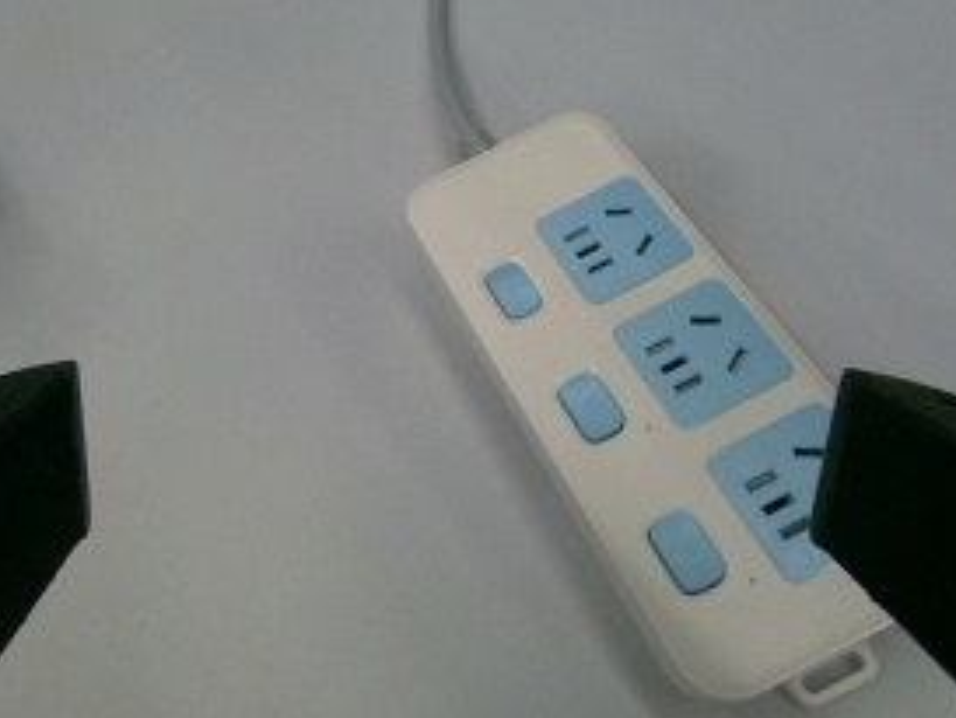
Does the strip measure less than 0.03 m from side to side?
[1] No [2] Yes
[1]
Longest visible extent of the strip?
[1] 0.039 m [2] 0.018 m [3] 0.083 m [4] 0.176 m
[4]
